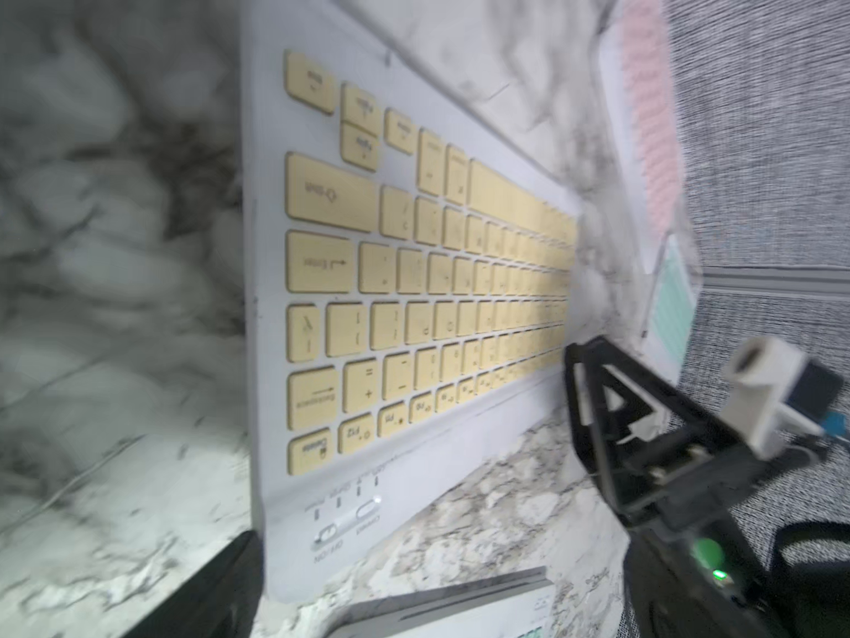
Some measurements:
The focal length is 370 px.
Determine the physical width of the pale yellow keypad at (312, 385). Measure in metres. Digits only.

0.018

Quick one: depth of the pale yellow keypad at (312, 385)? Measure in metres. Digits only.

0.126

